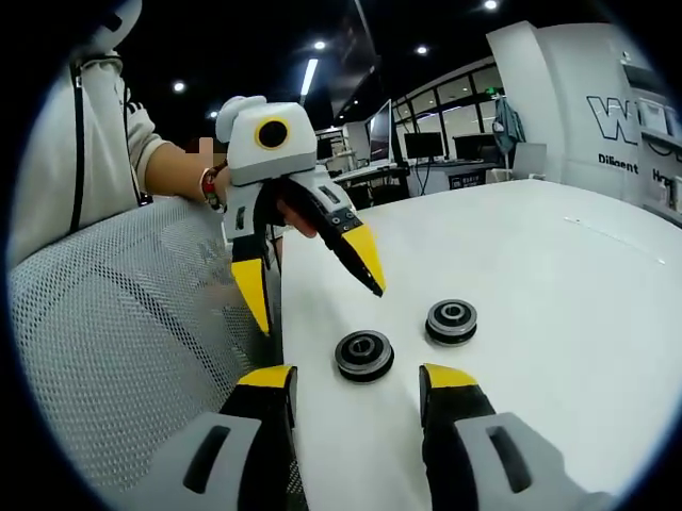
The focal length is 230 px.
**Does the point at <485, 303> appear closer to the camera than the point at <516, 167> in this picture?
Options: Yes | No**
Yes

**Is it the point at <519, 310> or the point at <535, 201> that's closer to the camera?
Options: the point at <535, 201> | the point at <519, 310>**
the point at <519, 310>

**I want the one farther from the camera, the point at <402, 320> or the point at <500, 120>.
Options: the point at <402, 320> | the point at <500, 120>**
the point at <500, 120>

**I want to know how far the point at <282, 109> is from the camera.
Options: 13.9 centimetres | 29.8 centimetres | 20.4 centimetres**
13.9 centimetres

